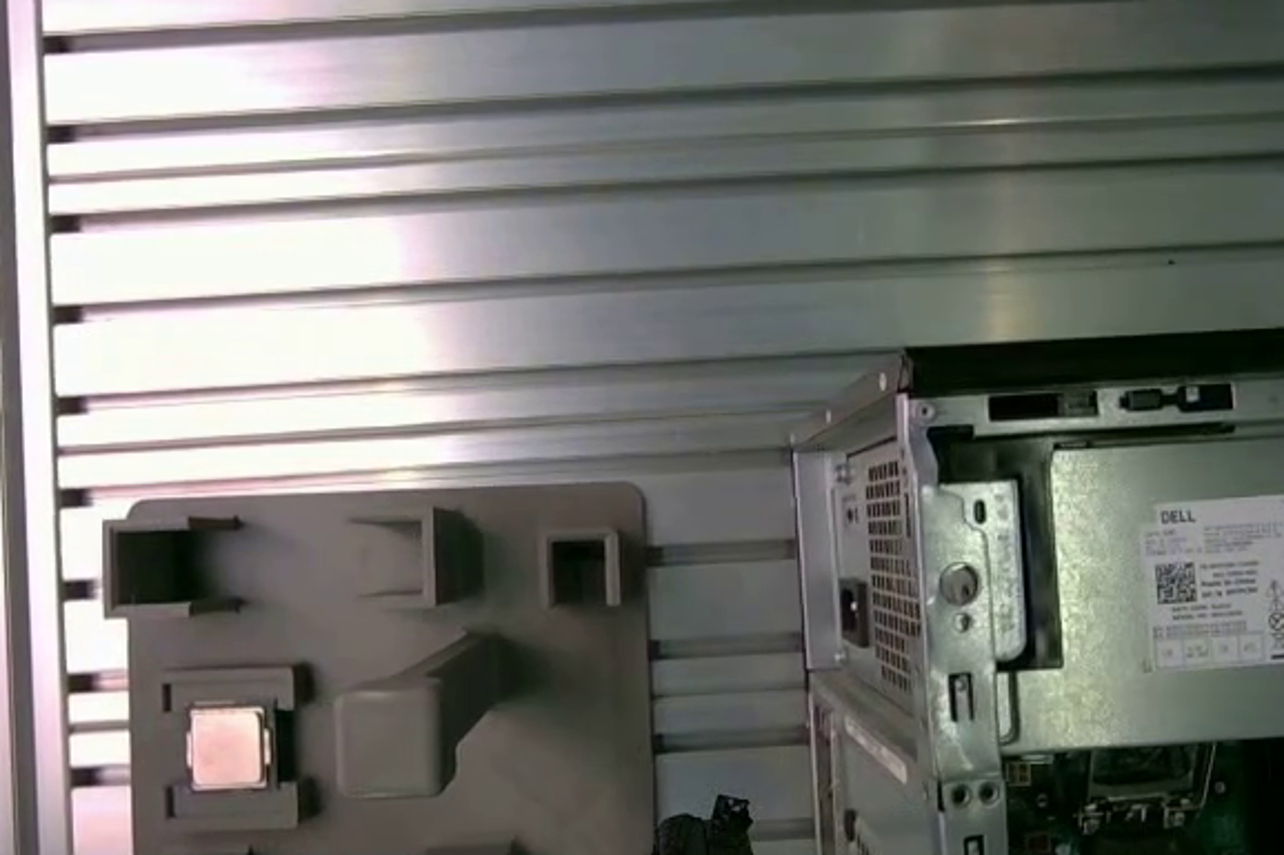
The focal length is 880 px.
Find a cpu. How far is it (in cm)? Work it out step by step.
Pixel: (223, 747)
Endpoints: (229, 705), (229, 789)
Size in pixels = 789 - 705 = 84 px
Actual size ~ 3.4 cm
Distance from the camera = focal length * actual size / size in pixels = 880 * 3.4 / 84 = 35.6 cm
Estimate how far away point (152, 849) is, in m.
0.37
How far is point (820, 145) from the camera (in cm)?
38.6
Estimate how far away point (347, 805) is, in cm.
36.9
